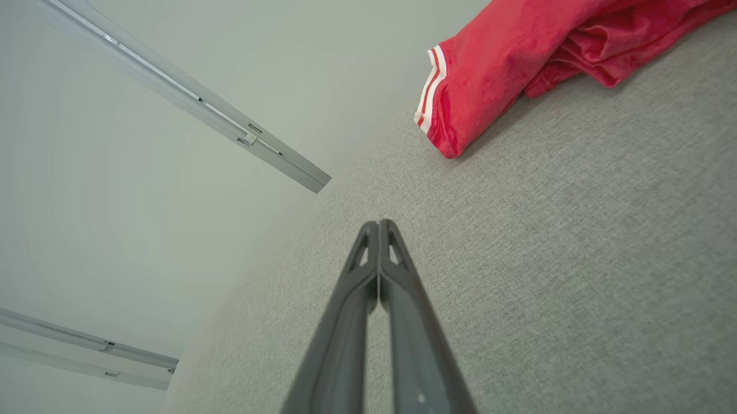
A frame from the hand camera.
### Distance of the point at (88,215) from the lens in mm?
Approximately 737 millimetres.

### Which is farther from the spot the photo was taken from, the point at (344,190) or the point at (490,163)?
The point at (344,190).

### If you measured straight from the point at (344,190) to the point at (490,163) with a ruler, what would you get in mm?
Approximately 217 millimetres.

### I want to know how far the point at (169,249) is from the camera. (Unit: mm)
Approximately 855 millimetres.

### Give me the depth of the point at (386,60). (Unit: mm)
Approximately 690 millimetres.

### Please determine whether the point at (250,252) is closer to the camera than the point at (670,141). (Y/N)
N.

